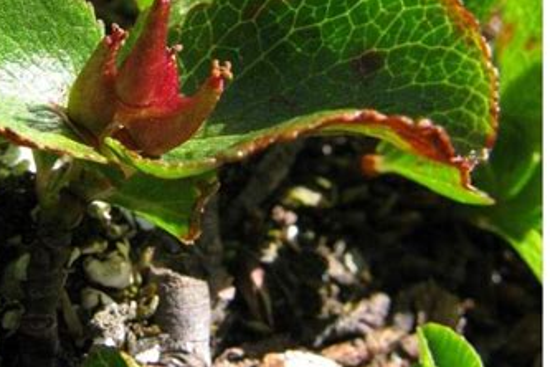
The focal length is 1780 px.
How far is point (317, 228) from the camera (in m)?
0.10
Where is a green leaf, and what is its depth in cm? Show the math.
Pixel: (332, 61)
Edges: (108, 141), (488, 55)
Size in pixels = √((488 - 108)² + (141 - 55)²) = 390 px
Actual size ≈ 1.7 cm
Distance = focal length · actual size / size in pixels = 1780 · 1.7 / 390 = 7.8 cm
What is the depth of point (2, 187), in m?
0.09
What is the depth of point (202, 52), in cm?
8.3
